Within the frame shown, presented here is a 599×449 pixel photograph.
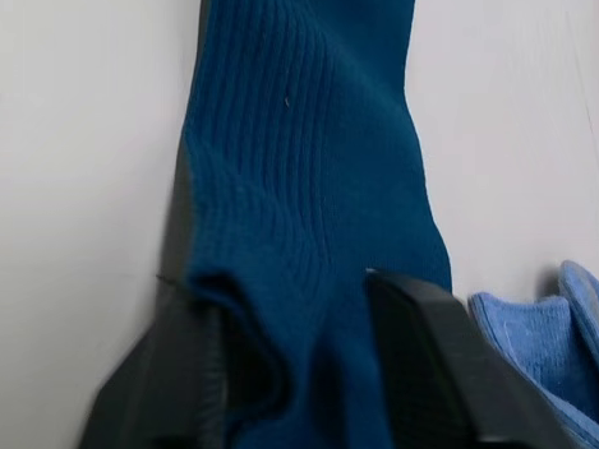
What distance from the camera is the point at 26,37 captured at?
9.3 cm

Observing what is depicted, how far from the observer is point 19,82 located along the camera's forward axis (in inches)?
3.55

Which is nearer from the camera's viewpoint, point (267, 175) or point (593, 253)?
point (267, 175)

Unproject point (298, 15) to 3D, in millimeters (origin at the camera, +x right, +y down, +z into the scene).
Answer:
(0, -55, 131)

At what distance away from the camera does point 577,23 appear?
400 mm

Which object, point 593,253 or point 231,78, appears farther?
point 593,253

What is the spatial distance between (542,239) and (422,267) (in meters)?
0.13

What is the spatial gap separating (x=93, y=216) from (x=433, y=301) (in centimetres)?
6.3

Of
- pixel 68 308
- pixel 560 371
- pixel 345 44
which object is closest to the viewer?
pixel 68 308

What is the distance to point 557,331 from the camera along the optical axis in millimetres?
192

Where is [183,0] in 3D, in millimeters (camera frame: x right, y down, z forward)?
(-29, -55, 122)

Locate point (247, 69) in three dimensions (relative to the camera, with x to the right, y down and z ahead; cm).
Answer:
(-1.3, -3.7, 11.8)

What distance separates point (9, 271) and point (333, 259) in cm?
6.9

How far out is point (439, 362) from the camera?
0.219ft

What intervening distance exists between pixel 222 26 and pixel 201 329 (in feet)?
0.26

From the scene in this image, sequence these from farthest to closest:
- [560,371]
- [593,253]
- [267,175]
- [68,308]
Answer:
[593,253] → [560,371] → [267,175] → [68,308]

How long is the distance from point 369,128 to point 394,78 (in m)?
0.04

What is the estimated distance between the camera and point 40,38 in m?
0.10

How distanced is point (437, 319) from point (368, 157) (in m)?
0.07

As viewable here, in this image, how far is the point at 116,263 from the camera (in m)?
0.09

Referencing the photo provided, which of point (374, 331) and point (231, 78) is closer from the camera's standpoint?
point (374, 331)

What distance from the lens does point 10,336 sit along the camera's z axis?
0.254 feet

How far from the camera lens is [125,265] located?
9.3 cm
